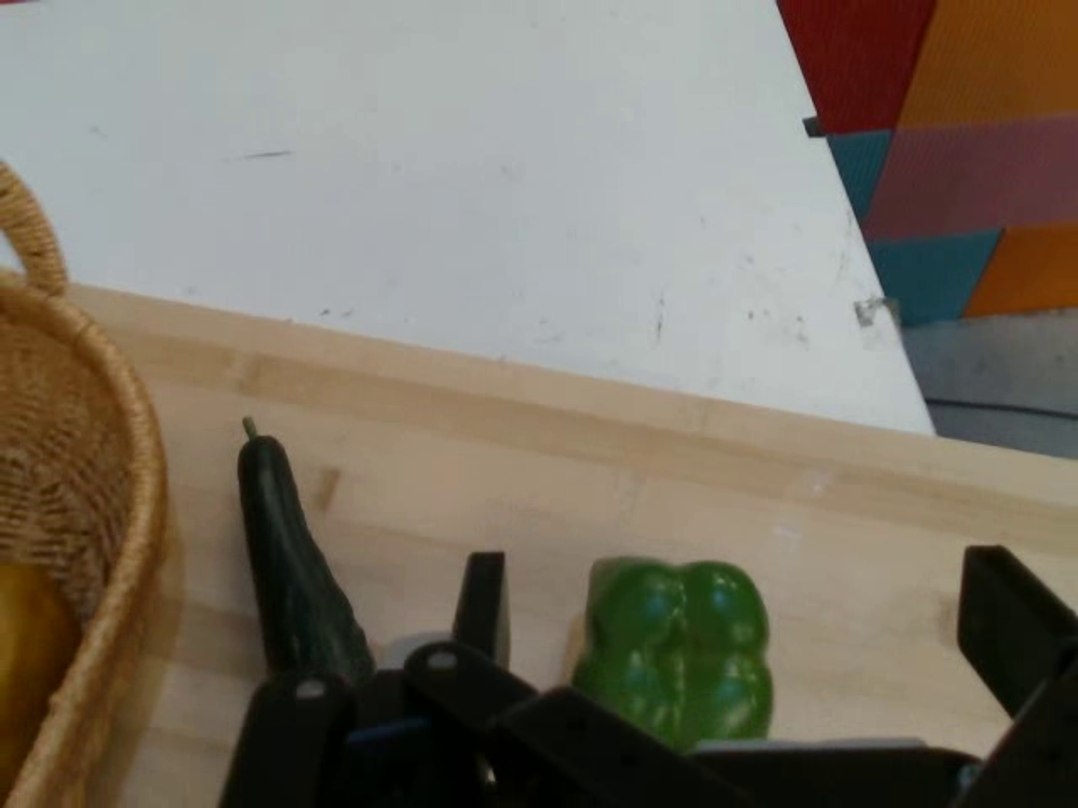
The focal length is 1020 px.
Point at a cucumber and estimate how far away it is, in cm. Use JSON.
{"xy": [297, 554], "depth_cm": 37.6}
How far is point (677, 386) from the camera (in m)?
0.461
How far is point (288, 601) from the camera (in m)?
0.363
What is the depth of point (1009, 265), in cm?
107.1
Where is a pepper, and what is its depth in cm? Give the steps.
Pixel: (676, 650)
Endpoints: (580, 655), (765, 655)
Size in pixels = 765 - 580 = 185 px
Actual size ≈ 5.4 cm
Distance = focal length · actual size / size in pixels = 1020 · 5.4 / 185 = 29.8 cm
